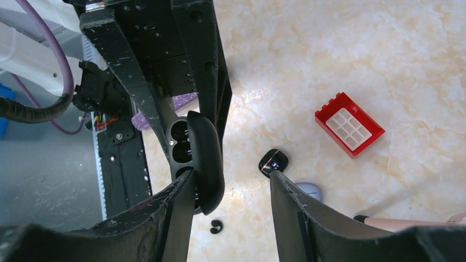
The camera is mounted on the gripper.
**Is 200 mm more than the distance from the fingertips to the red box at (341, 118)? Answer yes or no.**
No.

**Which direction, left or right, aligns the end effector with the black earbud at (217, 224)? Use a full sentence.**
In the photo, the black earbud at (217, 224) is found to the left of the gripper.

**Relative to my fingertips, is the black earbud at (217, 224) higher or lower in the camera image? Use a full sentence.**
In the camera image, the black earbud at (217, 224) appears lower than the fingertips.

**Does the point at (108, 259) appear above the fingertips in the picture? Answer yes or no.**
No.

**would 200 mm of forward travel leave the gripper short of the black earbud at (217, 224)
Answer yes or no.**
No.

